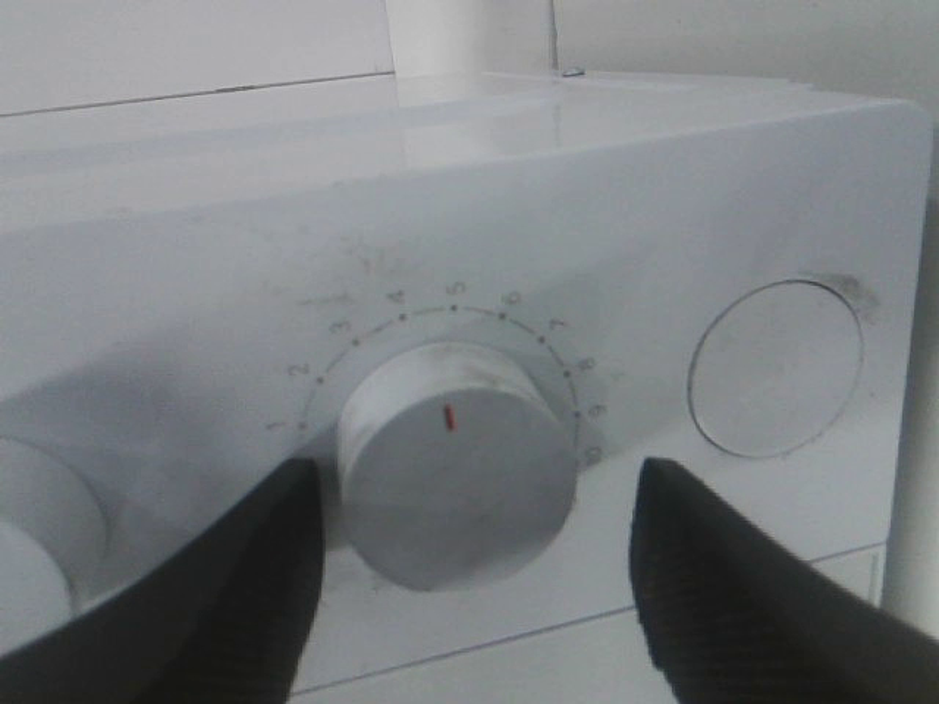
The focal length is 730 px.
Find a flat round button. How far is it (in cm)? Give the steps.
Pixel: (772, 370)
Opposite edges: (706, 439), (846, 299)
Span in the image = √((846 − 706)² + (439 − 299)²) = 198 px
Real span ≈ 3.6 cm
Distance = focal length × real span / span in the image = 730 × 3.6 / 198 = 13.3 cm
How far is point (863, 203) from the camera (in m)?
0.129
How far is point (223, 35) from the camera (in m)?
0.762
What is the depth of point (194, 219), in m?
0.107
